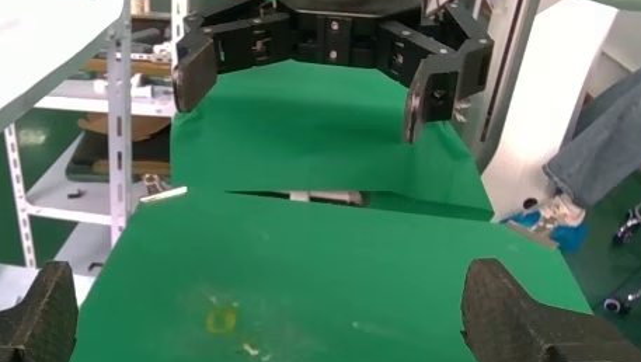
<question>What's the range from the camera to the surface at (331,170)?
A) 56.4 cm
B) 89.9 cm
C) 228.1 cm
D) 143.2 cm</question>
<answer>D</answer>
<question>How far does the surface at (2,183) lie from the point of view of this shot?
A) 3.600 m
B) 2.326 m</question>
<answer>B</answer>
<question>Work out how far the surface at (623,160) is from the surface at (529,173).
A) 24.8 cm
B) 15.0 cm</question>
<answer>A</answer>
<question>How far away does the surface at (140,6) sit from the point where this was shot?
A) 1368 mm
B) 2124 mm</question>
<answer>B</answer>
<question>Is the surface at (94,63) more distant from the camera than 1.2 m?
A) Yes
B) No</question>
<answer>A</answer>
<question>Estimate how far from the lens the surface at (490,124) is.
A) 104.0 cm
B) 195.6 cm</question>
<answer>B</answer>
